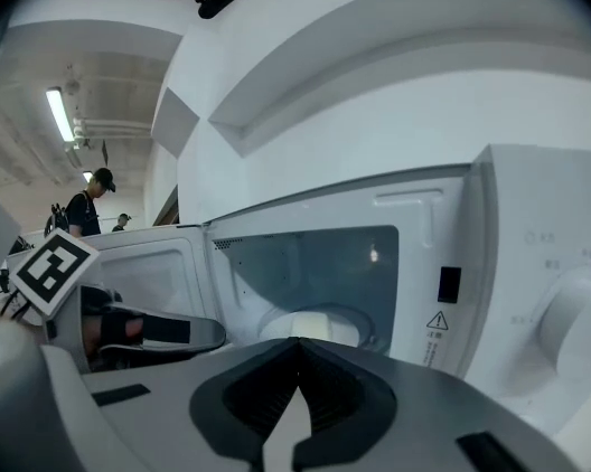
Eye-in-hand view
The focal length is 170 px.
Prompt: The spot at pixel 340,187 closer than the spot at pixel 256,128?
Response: yep

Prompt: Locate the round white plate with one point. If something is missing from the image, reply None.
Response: 311,327

